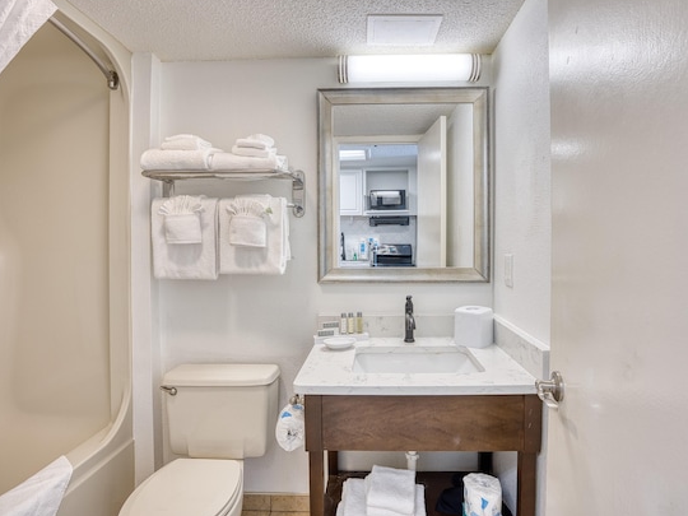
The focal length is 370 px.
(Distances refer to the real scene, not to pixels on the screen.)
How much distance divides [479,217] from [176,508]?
1.58 m

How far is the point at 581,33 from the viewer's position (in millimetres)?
672

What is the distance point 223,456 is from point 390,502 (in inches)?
28.4

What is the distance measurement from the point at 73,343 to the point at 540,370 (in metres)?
1.98

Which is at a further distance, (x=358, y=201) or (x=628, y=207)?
(x=358, y=201)

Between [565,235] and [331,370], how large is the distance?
0.89 metres

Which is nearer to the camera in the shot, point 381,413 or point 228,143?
point 381,413

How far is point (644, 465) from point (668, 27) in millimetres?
591

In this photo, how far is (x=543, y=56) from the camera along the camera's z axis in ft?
3.72

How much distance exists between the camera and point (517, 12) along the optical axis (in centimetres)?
132

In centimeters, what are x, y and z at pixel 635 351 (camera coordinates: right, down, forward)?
(43, 14, 53)

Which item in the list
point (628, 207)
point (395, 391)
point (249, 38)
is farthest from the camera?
point (249, 38)

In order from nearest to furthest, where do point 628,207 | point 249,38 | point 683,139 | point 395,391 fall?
point 683,139
point 628,207
point 395,391
point 249,38

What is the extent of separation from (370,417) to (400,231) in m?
0.83

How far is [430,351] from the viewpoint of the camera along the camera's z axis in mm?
1575

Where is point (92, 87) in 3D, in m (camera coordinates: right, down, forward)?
(-1.16, -0.79, 1.74)

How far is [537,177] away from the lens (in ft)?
3.92

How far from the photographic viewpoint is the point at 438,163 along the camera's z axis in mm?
1671

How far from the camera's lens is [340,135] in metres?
1.70

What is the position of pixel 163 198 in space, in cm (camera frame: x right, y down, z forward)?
(-81, -27, 169)

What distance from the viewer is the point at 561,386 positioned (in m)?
0.76

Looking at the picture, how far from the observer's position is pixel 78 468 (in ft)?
4.48

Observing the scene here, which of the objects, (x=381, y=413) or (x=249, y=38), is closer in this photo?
(x=381, y=413)
